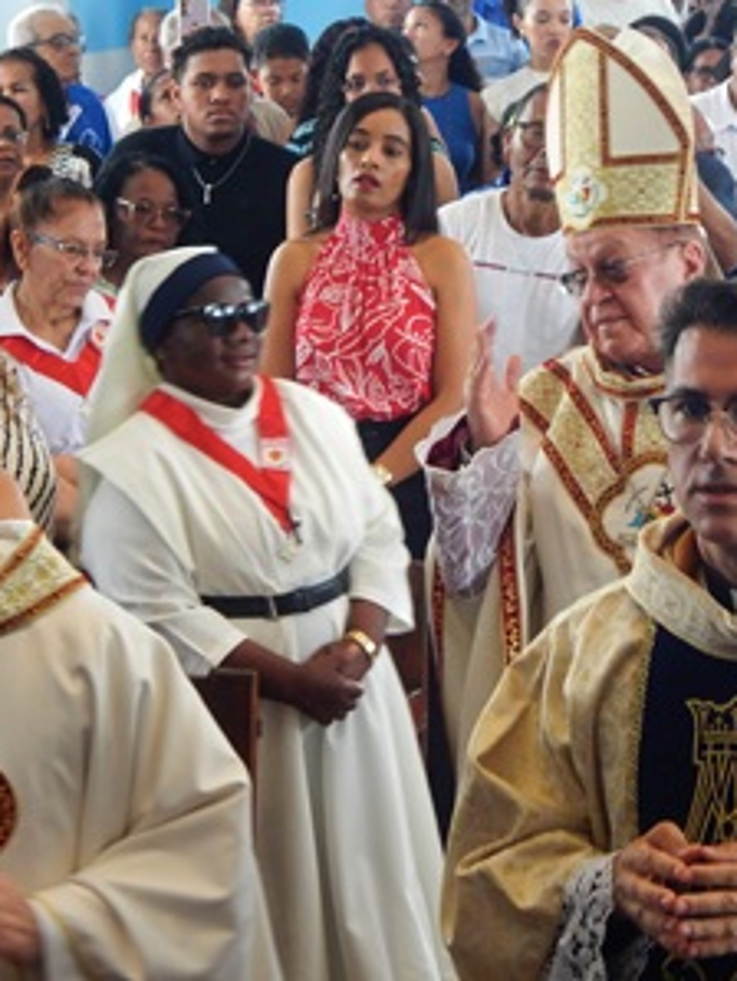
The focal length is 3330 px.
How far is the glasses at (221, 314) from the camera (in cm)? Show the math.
Edges: (174, 321), (267, 313)
Actual span ≈ 13.7 cm
Apparent span = √((267 - 174)² + (321 - 313)²) = 93 px
Distance = focal length · actual span / apparent span = 3330 · 13.7 / 93 = 490.5 cm
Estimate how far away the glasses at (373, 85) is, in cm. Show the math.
Edges: (342, 87), (401, 82)
Actual span ≈ 15.2 cm
Apparent span = √((401 - 342)² + (87 - 82)²) = 59 px
Distance = focal length · actual span / apparent span = 3330 · 15.2 / 59 = 857.9 cm
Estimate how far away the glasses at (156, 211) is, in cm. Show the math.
Edges: (115, 205), (187, 213)
Actual span ≈ 15.6 cm
Apparent span = √((187 - 115)² + (213 - 205)²) = 72 px
Distance = focal length · actual span / apparent span = 3330 · 15.6 / 72 = 721.5 cm
